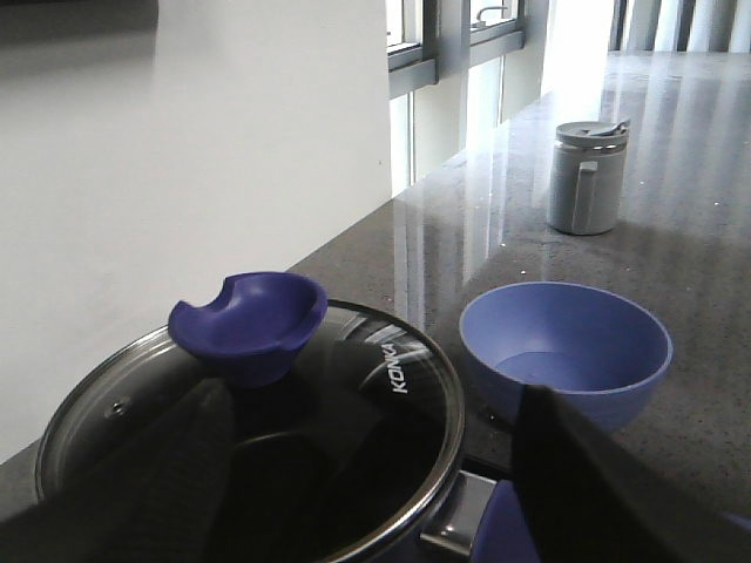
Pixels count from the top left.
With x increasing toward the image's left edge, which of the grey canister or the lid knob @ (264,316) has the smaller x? the grey canister
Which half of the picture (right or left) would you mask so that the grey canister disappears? right
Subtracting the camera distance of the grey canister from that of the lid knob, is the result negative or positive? negative
